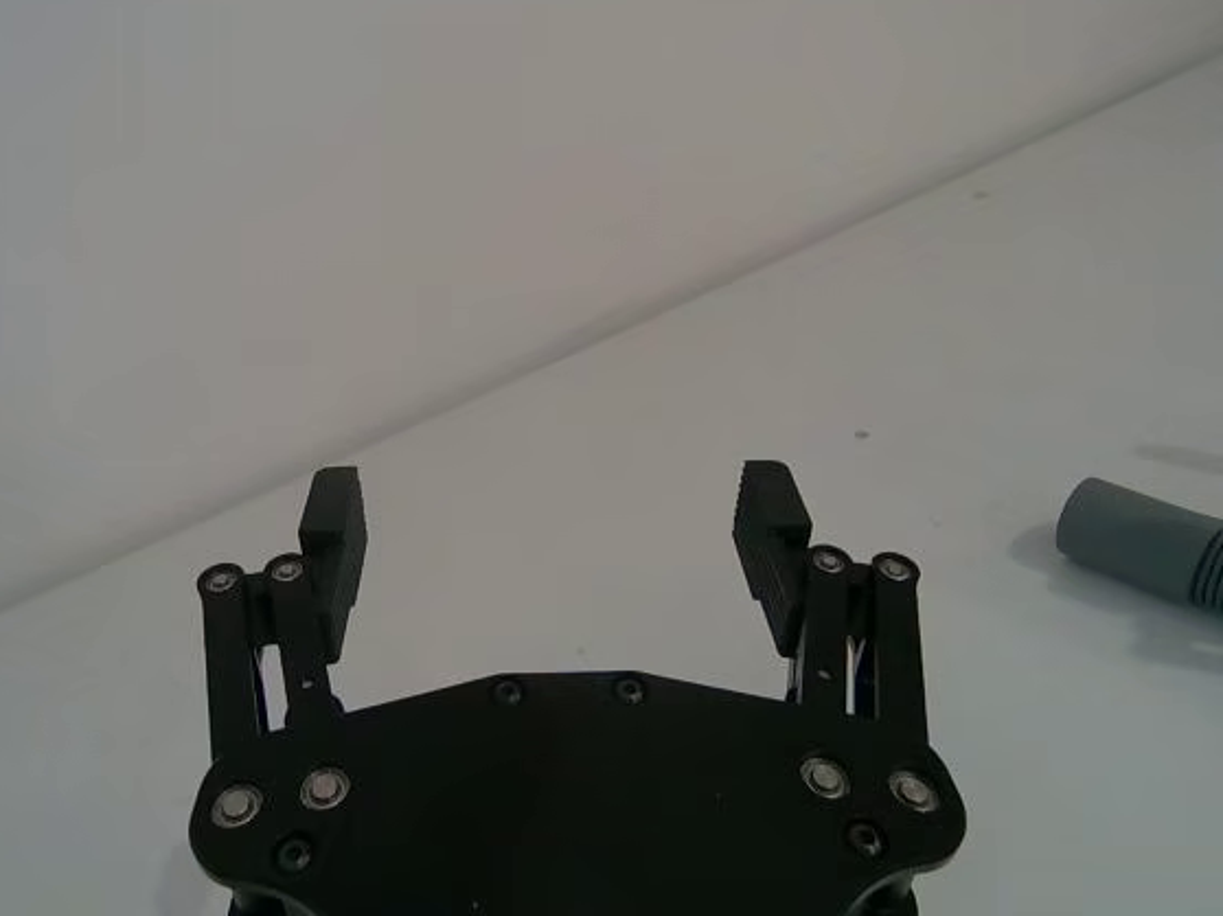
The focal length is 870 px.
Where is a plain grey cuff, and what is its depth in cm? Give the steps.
Location: (1136, 546)
Edge pixels: (1133, 588), (1162, 501)
Size in the image = sqrt((1162 - 1133)^2 + (588 - 501)^2) = 92 px
Actual size ≈ 3.1 cm
Depth = focal length * actual size / size in the image = 870 * 3.1 / 92 = 29.3 cm
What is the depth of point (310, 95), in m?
0.38
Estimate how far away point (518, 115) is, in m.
0.43
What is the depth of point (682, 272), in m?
0.53
